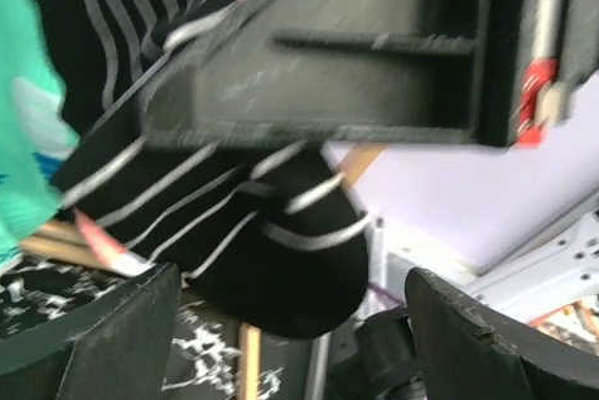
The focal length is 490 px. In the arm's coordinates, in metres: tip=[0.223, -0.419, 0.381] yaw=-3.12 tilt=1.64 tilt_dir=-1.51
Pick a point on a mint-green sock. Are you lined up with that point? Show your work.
Mint-green sock: pixel (15, 136)
Going straight down, the gripper lands at: (293, 281)
Error right in the image ≈ -0.137 m
Error up in the image ≈ 0.180 m
Image right, in the arm's axes = (cos(yaw), sin(yaw)) = (cos(-3.12), sin(-3.12)) = (-1.000, -0.022)
Image up, in the arm's axes = (-sin(yaw), cos(yaw)) = (0.022, -1.000)
Move = error right × image right + error up × image up = -0.137 × (-1.000, -0.022) + 0.180 × (0.022, -1.000) = (0.141, -0.177) m
New position = tip + move = (0.223, -0.419) + (0.141, -0.177) = (0.364, -0.596) m
Distance to move = √(0.141² + (-0.177)²) = 0.226 m
Lined up (within 0.02 m)? 0.226 ≥ 0.02, so no
